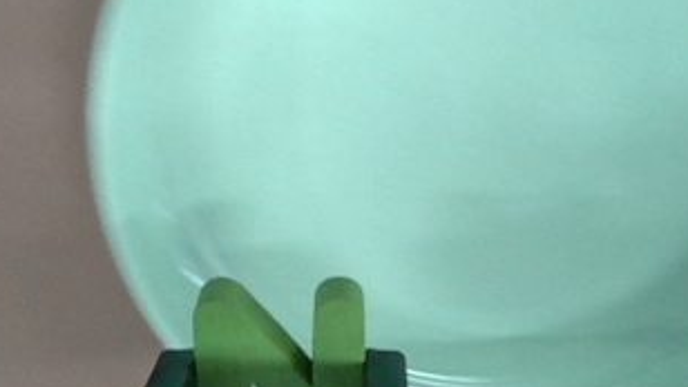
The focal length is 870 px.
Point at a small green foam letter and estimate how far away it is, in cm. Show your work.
Pixel: (244, 352)
Edges: (197, 367), (362, 367)
Size in the image = 362 - 197 = 165 px
Real size ≈ 2.9 cm
Distance from the camera = focal length · real size / size in the image = 870 · 2.9 / 165 = 15.3 cm
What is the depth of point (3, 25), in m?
0.214
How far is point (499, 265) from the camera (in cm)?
23.4
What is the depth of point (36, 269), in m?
0.235
